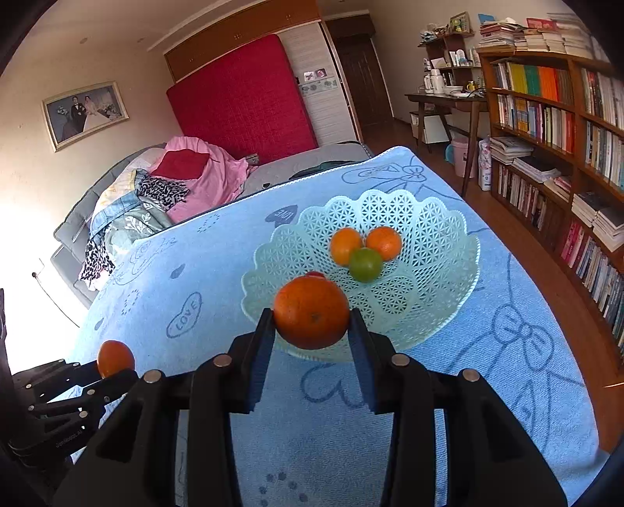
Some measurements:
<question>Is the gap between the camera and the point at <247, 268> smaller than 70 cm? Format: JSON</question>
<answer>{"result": true}</answer>
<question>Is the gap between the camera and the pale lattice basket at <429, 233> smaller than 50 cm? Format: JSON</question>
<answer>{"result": true}</answer>
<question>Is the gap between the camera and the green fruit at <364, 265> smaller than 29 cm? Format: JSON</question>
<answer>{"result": true}</answer>
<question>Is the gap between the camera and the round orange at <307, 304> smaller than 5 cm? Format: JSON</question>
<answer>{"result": false}</answer>
